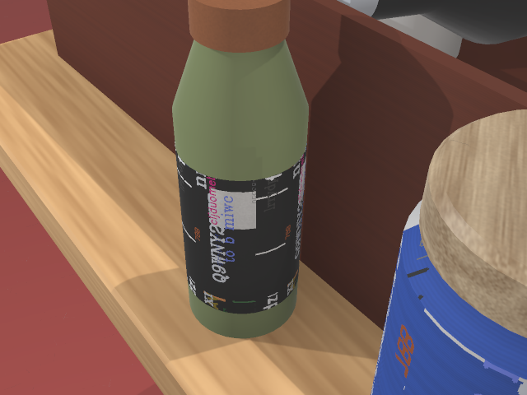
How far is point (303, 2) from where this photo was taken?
0.225 metres

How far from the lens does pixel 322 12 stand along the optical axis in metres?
0.220

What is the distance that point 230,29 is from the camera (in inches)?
7.39

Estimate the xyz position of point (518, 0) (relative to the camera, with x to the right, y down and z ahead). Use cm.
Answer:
(12.0, -9.3, 32.0)

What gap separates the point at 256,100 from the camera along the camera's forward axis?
0.658 ft

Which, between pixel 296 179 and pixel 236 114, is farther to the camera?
pixel 296 179

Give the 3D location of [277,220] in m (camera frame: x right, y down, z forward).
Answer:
(0.005, 0.008, 0.229)

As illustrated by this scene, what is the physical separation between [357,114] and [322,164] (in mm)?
33

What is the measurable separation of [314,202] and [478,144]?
0.460ft

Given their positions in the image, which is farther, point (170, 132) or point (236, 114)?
point (170, 132)

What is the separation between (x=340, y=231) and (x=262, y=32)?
99mm

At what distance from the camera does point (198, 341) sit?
264mm

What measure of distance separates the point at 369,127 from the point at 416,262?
0.326 ft

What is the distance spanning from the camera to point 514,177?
12.4 centimetres

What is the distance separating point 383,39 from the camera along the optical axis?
203 mm

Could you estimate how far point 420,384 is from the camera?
5.37 inches

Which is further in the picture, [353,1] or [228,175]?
[353,1]
